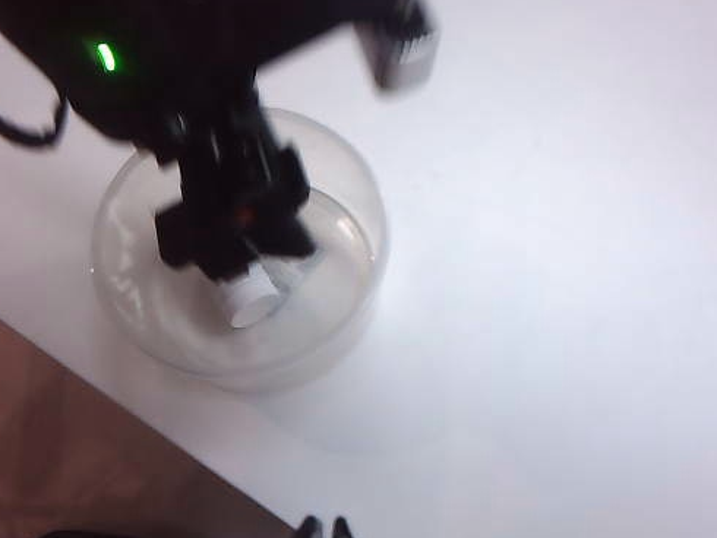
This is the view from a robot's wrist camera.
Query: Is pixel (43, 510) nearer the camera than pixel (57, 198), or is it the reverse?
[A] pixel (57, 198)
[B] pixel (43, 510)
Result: [A]
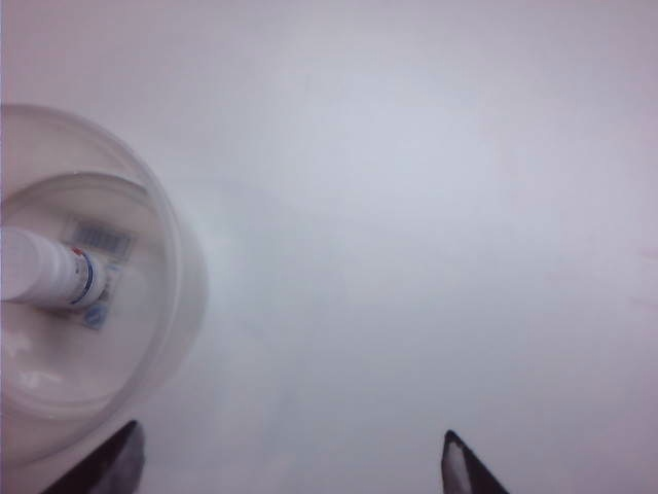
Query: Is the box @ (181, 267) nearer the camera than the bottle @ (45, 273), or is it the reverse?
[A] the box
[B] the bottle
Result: [B]
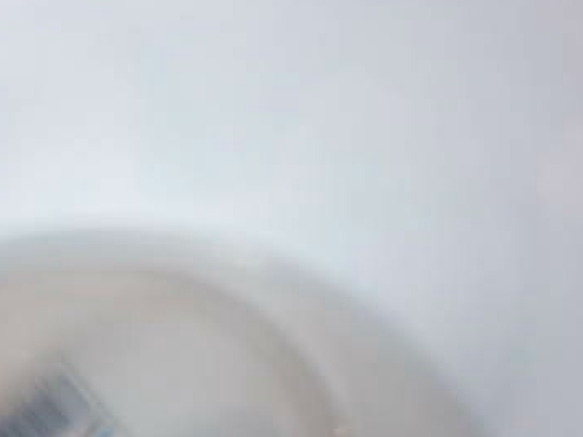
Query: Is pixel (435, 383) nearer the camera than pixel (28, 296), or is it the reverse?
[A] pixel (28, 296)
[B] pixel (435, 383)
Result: [A]
